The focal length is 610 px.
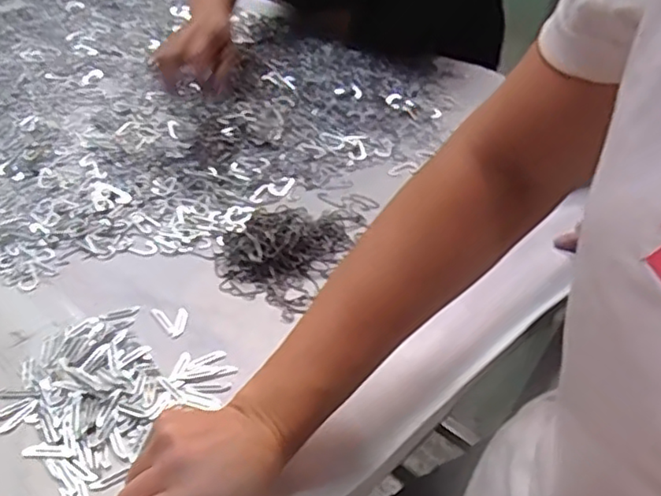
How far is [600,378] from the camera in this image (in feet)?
0.760

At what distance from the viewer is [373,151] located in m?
0.783

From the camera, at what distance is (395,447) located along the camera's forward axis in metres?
0.431

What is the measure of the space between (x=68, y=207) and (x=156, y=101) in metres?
0.278

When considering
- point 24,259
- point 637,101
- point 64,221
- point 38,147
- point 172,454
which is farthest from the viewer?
point 38,147

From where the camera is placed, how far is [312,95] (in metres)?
0.884

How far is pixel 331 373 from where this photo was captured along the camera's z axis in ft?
1.207

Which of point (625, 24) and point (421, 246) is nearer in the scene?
point (625, 24)

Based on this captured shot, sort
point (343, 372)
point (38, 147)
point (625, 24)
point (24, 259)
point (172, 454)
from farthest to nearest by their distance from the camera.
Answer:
point (38, 147)
point (24, 259)
point (343, 372)
point (172, 454)
point (625, 24)

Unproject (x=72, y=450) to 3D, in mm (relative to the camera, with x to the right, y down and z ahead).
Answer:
(-171, 134, 371)

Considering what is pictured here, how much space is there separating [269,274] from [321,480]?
0.213 meters

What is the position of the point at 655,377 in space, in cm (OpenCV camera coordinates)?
(9.6, 4.1, 20.7)

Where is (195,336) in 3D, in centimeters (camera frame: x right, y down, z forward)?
(-11.0, 7.1, 48.5)

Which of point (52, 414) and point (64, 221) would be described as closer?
point (52, 414)

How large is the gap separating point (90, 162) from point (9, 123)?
5.81 inches

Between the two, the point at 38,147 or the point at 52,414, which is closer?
the point at 52,414

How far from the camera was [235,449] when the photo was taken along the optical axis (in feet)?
1.088

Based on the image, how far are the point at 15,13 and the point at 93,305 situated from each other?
2.768ft

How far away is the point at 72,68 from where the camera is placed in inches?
35.74

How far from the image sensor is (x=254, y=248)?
0.559 m

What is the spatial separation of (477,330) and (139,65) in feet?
2.210

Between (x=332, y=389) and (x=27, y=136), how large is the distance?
0.557 meters

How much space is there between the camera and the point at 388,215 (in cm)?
39.5
